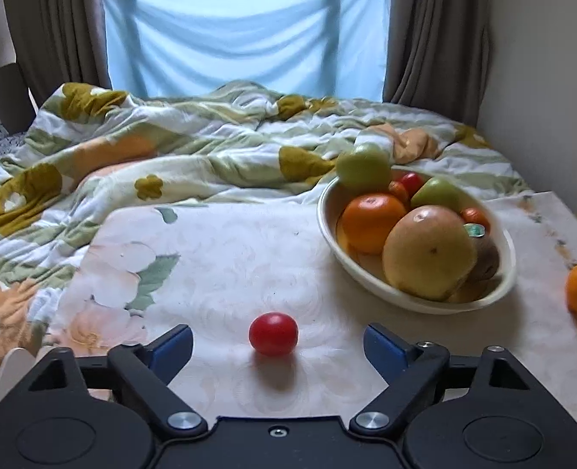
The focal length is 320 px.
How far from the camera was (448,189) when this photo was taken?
0.278 m

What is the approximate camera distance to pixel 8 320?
39.2 cm

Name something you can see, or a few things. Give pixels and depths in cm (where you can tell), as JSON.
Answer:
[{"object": "blue-covered window", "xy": [243, 30]}, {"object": "tomato", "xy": [273, 334], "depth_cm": 19.1}, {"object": "bed", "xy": [235, 147], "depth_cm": 75.7}]

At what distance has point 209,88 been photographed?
4.334ft

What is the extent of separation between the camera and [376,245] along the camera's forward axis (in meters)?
0.248

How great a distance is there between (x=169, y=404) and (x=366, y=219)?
21.2 cm

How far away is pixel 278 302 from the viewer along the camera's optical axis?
0.236 m

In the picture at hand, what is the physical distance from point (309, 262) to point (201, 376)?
0.129 meters

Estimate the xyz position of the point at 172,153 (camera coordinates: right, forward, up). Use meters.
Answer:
(-0.299, 0.775, 0.216)

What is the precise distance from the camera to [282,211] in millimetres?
323

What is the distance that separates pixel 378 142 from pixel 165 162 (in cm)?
51.1

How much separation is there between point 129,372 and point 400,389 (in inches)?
2.92

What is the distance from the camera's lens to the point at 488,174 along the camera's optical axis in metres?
0.754

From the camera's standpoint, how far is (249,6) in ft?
3.602

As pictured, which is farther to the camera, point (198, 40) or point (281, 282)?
point (198, 40)

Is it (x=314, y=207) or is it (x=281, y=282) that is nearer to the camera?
(x=281, y=282)

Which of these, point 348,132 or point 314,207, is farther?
point 348,132

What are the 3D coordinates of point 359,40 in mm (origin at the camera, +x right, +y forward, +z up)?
(324, 1227, 884)
